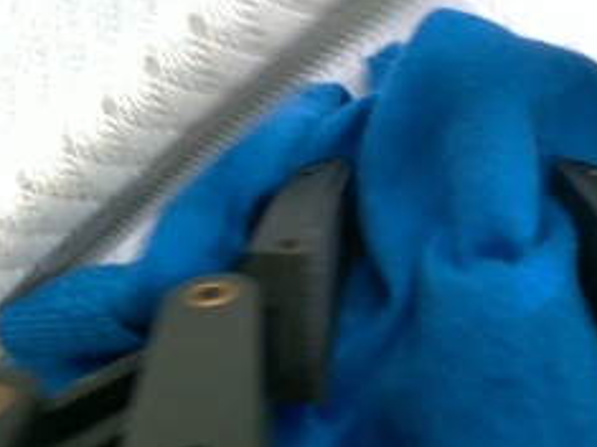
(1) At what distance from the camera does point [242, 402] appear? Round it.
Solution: 5 cm.
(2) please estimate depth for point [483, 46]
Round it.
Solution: 8 cm.
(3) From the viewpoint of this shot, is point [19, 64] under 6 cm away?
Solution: Nope.
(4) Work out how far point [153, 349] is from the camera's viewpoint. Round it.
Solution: 6 cm.
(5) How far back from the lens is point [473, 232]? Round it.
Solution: 7 cm.
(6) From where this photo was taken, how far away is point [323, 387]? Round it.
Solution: 7 cm.
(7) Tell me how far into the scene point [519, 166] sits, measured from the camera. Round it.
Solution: 7 cm.
